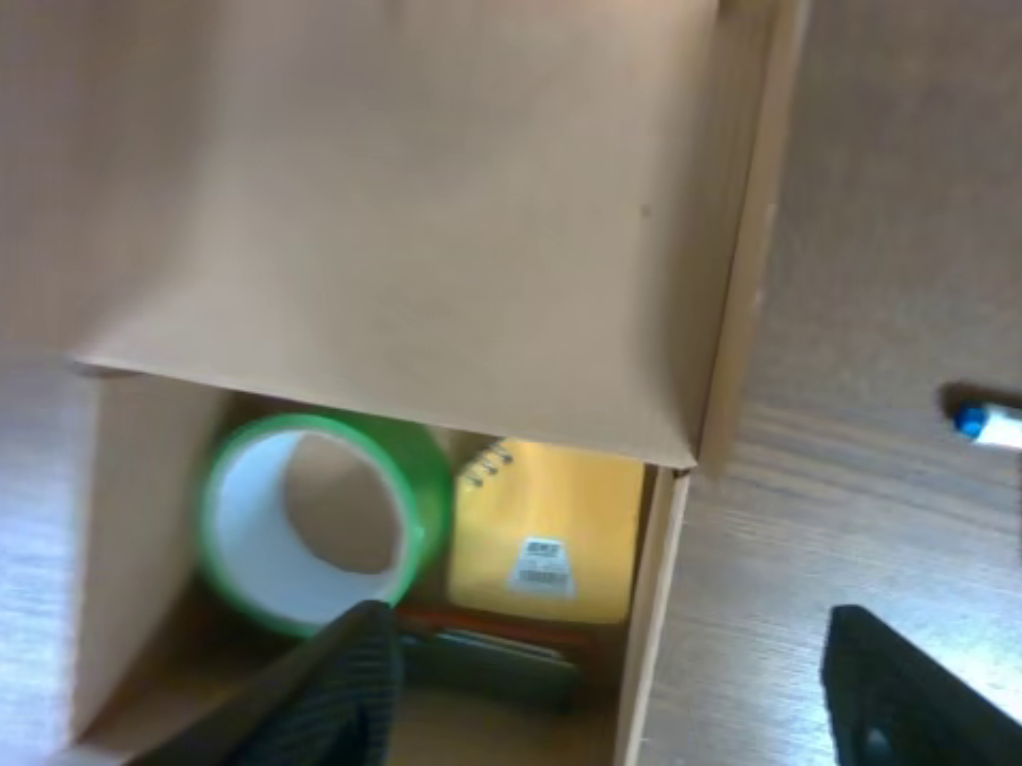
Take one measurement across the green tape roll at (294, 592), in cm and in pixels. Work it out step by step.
True size ≈ 9.4 cm
Edge pixels: (200, 506), (443, 541)
Size in the image = √((443 − 200)² + (541 − 506)²) = 246 px
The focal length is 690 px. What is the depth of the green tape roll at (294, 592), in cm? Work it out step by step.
Depth = focal length × true size ÷ size in the image = 690 × 9.4 ÷ 246 = 26.4 cm
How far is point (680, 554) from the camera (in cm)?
31.1
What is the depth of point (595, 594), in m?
0.30
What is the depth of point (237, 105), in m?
0.20
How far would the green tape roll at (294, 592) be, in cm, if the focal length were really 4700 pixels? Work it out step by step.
Depth = focal length × true size ÷ size in the image = 4700 × 9.4 ÷ 246 = 179.6 cm
